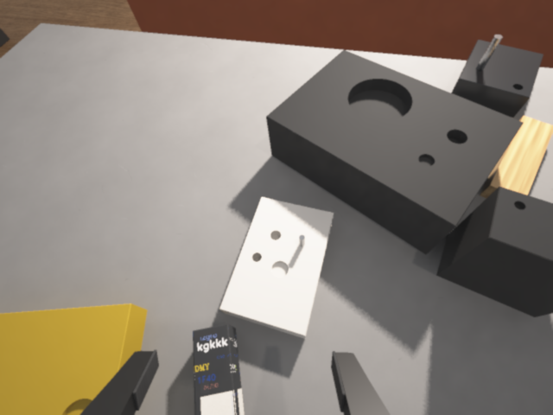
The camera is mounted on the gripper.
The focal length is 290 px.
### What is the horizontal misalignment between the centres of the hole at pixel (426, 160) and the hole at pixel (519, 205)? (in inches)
2.4

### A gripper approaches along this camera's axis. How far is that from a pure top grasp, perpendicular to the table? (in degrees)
30

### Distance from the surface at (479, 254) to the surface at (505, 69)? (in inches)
9.0

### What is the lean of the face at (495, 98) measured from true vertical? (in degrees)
0

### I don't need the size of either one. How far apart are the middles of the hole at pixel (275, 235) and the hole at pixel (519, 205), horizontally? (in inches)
5.7

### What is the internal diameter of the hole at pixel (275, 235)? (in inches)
0.3

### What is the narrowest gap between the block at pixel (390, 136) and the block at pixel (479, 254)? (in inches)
0.2

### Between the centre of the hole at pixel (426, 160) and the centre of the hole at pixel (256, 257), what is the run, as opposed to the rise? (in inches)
5.5

